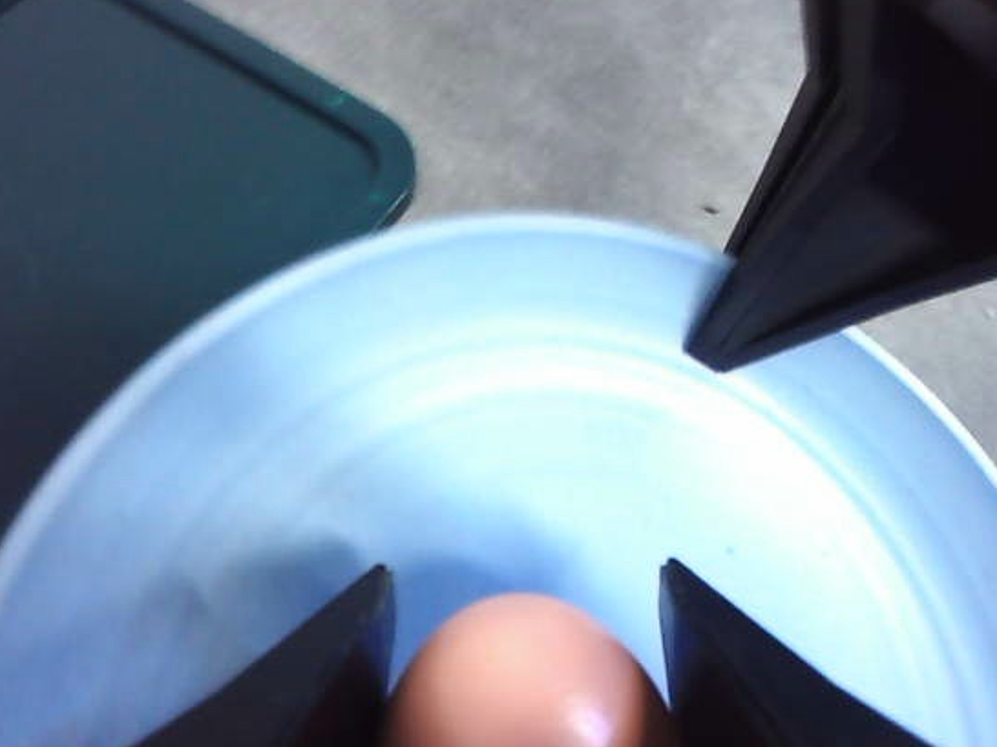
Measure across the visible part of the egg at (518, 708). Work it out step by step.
Real span: about 3.5 cm
Edges: (388, 708), (665, 708)
Apparent span = 665 - 388 = 277 px
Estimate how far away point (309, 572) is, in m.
0.173
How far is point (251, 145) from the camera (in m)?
0.274
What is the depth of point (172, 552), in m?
0.158
